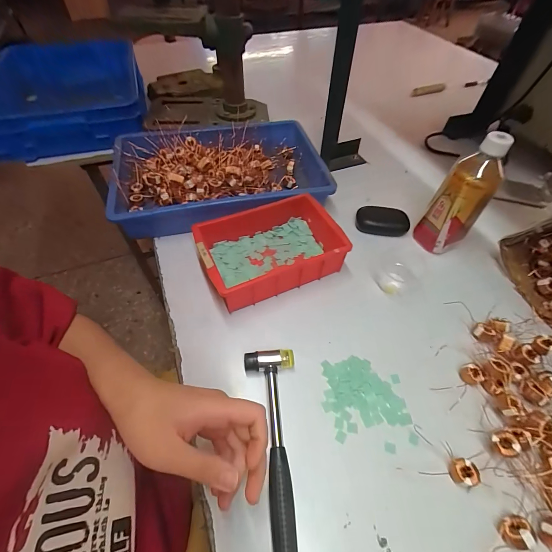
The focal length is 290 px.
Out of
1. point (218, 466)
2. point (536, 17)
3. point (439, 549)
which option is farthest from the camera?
point (536, 17)

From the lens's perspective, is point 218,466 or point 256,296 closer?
point 218,466

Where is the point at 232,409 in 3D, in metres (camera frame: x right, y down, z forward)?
(-0.034, 0.104, 0.225)

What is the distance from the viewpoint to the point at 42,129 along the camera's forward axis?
0.566 m

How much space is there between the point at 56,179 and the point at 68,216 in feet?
0.509

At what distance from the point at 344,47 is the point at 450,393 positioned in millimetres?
543

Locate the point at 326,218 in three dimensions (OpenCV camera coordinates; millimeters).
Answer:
(75, -86, 428)

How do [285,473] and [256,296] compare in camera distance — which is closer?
[285,473]

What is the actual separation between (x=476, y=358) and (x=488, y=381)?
29mm

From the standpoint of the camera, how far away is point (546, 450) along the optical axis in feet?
0.961

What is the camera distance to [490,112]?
652mm

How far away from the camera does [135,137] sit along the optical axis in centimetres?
54.0

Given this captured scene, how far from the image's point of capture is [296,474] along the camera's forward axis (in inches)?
11.76

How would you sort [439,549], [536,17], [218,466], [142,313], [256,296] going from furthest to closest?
1. [142,313]
2. [536,17]
3. [256,296]
4. [439,549]
5. [218,466]

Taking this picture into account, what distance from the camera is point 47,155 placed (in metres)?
0.600

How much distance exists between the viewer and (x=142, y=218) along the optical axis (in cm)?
43.4

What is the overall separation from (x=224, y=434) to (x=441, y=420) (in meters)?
0.248

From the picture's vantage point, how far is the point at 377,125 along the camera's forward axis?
0.828 metres

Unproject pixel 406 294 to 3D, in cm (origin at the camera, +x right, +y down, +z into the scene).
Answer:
(19.5, 2.8, 43.2)

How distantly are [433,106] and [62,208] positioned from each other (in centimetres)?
148.6

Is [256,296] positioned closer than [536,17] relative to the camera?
Yes

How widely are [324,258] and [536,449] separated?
301 mm

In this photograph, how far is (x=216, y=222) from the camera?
16.52 inches
